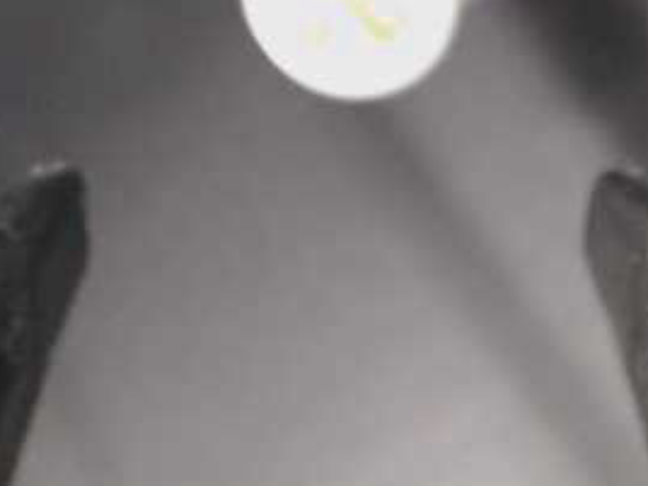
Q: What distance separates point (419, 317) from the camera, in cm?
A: 48.6 cm
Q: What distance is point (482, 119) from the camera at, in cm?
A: 45.3 cm
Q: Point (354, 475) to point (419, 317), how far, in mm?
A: 64 mm
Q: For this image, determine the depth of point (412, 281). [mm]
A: 480 mm
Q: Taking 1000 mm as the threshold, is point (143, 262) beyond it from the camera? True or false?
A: False
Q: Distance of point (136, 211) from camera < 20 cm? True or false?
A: False
